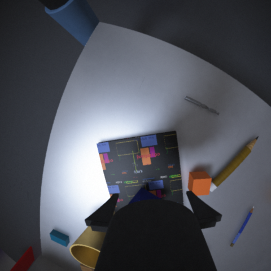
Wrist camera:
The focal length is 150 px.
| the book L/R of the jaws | left |
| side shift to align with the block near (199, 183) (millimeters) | 75 to the right |
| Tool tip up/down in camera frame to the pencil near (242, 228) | down |
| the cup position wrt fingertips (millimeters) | 132 to the left, then 173 down, then 13 forward |
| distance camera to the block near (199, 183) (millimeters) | 212 |
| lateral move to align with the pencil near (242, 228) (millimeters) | 222 to the right |
